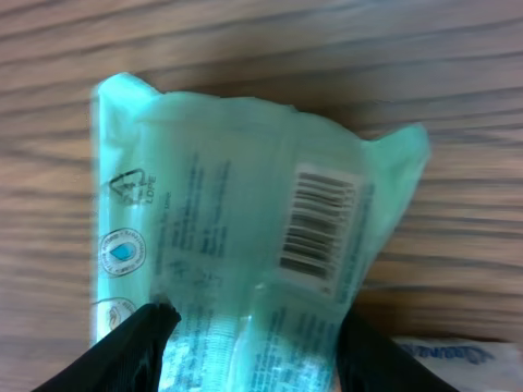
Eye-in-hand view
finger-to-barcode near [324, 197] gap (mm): 40
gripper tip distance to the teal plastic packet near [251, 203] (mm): 34
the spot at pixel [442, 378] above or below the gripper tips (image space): below
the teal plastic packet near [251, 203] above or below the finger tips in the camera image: above
